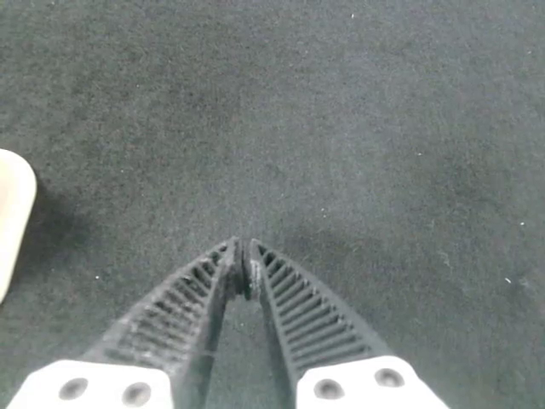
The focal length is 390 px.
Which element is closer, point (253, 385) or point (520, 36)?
point (253, 385)

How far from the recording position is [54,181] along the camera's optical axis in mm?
167

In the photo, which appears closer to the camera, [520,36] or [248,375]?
[248,375]

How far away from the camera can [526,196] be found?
0.605ft

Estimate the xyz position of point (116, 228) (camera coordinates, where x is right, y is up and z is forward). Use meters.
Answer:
(-0.064, -0.013, 0.163)

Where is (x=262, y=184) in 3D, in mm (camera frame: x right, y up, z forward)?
(-3, 6, 175)

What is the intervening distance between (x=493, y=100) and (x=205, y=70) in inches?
5.75

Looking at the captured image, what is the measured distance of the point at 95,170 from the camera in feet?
0.558

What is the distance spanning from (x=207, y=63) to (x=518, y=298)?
179mm

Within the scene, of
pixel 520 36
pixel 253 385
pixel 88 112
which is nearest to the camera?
pixel 253 385

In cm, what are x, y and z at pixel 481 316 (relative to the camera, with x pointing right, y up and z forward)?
(9.1, -5.1, 16.6)

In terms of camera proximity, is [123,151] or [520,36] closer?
[123,151]

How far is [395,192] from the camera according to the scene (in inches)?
7.06

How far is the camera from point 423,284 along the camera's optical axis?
0.552 feet

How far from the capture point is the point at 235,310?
0.518 ft

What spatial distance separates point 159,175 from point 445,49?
0.160 metres

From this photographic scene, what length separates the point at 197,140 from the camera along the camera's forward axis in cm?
17.8

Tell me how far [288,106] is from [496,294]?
126 mm

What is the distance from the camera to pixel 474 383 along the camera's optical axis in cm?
15.8

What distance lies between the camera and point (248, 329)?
0.514 ft

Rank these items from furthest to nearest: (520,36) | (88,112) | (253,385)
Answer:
(520,36), (88,112), (253,385)

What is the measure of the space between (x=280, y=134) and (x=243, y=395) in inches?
4.42

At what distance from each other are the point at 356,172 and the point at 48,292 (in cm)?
14.0
